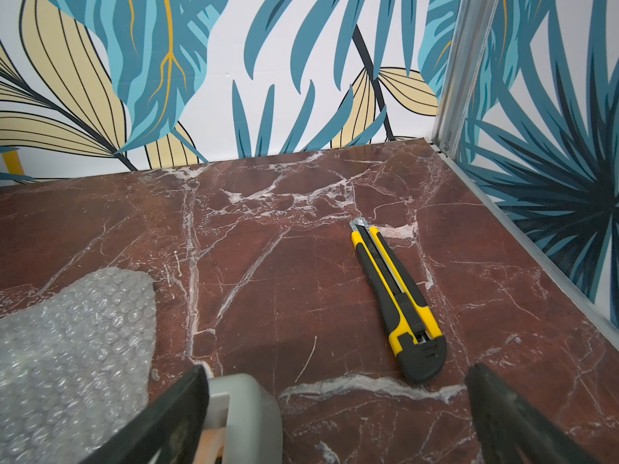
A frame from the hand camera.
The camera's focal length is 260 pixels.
In the pointing direction, the distance still to close between the jaws and the bubble wrap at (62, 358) is 0.074 m.
To grasp the bubble wrap, the jaws have to slide left.
